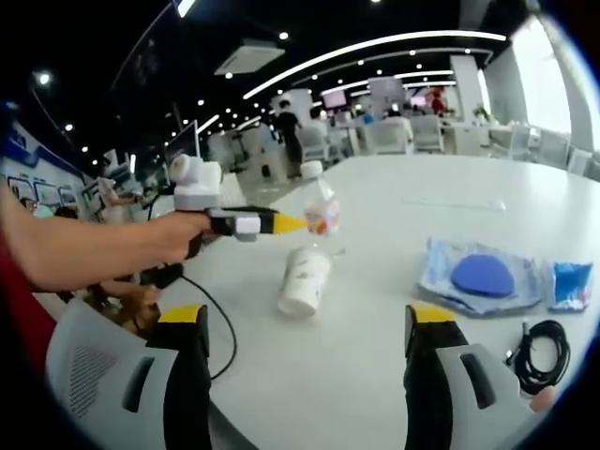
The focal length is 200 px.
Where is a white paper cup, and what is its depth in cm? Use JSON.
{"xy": [309, 264], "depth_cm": 26.8}
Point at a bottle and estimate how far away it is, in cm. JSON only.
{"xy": [322, 205], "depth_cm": 30.3}
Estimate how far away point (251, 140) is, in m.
4.421
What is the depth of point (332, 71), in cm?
413.4
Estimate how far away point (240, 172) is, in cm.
473.9
